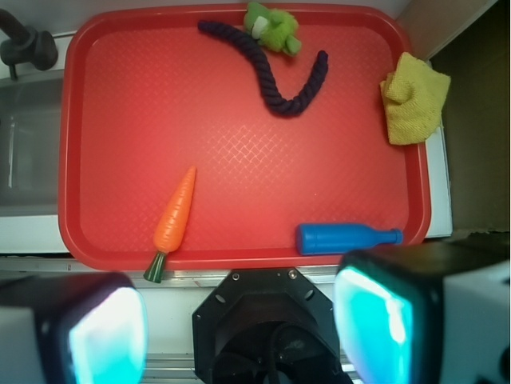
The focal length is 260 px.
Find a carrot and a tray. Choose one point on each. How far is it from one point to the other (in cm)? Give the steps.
Carrot: at (176, 214), depth ≈ 26.9 cm
Tray: at (96, 105), depth ≈ 29.4 cm
Gap across the image ≈ 15.8 cm
Depth gap = 29.4 − 26.9 = 2.5 cm
Distance = √(gap across the image² + depth gap²) = √(15.8² + 2.5²) = 16.0 cm
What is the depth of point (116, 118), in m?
0.29
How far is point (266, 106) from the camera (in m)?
0.29
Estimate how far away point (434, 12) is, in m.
0.23
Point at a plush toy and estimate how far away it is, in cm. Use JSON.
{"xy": [273, 30], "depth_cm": 27.8}
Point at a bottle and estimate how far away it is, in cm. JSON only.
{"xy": [339, 238], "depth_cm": 25.7}
